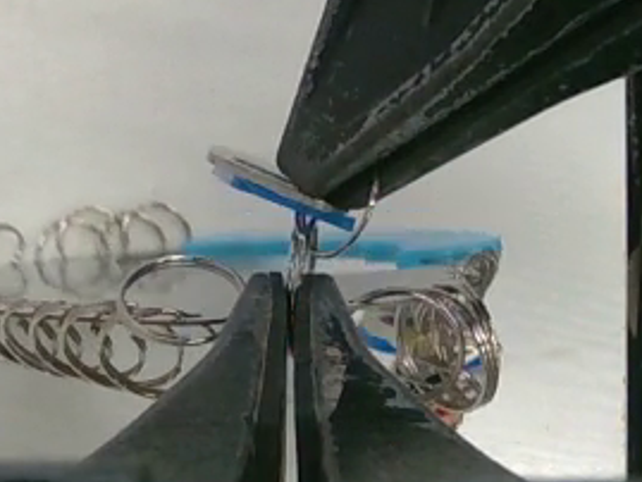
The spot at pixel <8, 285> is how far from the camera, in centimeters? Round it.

roughly 29 cm

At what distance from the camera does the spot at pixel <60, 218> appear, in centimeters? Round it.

roughly 30 cm

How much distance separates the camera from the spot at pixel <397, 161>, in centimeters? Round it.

roughly 13 cm

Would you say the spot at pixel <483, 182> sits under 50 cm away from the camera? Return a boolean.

true

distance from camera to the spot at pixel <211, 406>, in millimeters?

roughly 92 mm

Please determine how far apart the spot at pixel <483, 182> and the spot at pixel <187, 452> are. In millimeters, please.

roughly 258 mm

